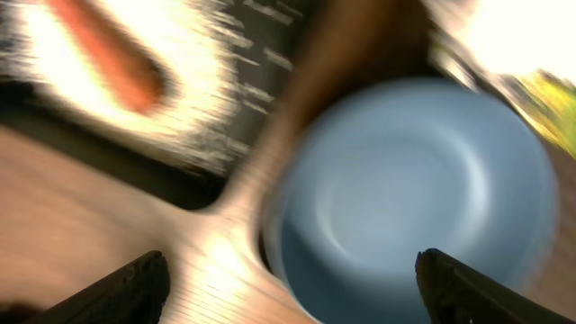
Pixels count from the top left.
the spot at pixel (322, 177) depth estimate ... 23.8 cm
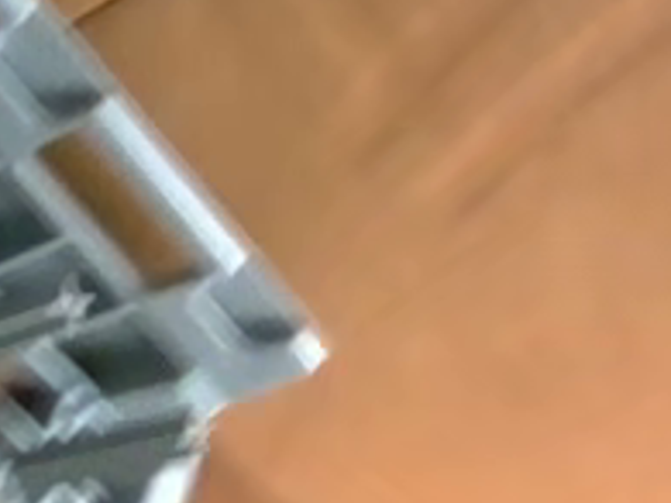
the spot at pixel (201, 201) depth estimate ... 31.8 cm
